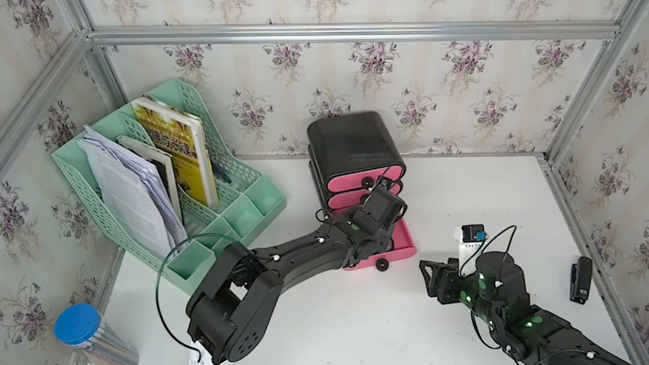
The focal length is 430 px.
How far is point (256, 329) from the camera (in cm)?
52.9
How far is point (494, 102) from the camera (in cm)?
115.3
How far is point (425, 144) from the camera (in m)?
1.250
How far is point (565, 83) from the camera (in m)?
1.091
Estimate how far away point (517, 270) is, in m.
0.629
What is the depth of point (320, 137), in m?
1.038
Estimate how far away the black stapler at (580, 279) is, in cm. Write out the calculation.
Opposite edges: (578, 302), (583, 256)
Actual span ~ 10.6 cm
Span in pixels = sqrt((583 - 578)**2 + (302 - 256)**2) = 46 px
Distance = focal length * actual span / span in pixels = 430 * 10.6 / 46 = 99.1 cm
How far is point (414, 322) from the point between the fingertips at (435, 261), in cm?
15.7
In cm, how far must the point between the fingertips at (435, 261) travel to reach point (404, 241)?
17.7
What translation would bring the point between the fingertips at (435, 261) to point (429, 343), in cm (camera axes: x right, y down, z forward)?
-0.6, 17.4, 3.4
